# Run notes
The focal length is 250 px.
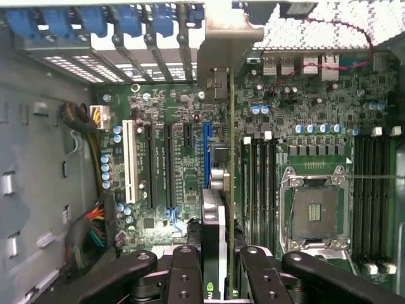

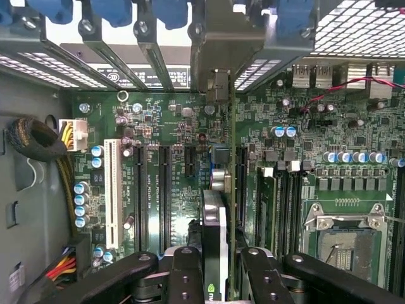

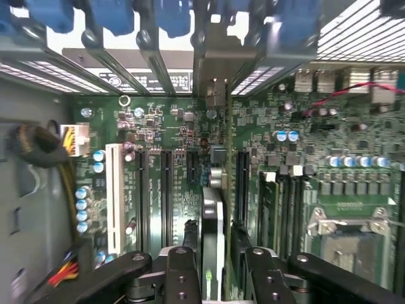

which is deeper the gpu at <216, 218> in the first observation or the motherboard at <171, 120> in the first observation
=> motherboard
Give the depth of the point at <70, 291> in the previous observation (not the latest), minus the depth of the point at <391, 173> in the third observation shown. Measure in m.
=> -0.135
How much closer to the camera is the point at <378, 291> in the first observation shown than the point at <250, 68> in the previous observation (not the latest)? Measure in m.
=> 0.048
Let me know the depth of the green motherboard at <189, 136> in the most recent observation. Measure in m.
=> 0.204
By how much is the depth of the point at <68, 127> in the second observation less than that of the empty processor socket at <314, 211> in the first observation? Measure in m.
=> 0.098
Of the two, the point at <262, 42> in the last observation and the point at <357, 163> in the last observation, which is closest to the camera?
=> point at <262, 42> in the last observation
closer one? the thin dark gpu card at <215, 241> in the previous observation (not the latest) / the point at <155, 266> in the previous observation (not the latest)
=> point at <155, 266> in the previous observation (not the latest)
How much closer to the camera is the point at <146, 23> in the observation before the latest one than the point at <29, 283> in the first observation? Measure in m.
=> 0.073
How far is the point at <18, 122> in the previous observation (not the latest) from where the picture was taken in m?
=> 0.140
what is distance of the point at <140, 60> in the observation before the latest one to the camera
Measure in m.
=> 0.120
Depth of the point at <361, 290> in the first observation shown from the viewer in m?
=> 0.079
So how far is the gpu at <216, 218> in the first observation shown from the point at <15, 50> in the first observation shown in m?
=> 0.161
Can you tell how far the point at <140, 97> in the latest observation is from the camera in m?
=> 0.199
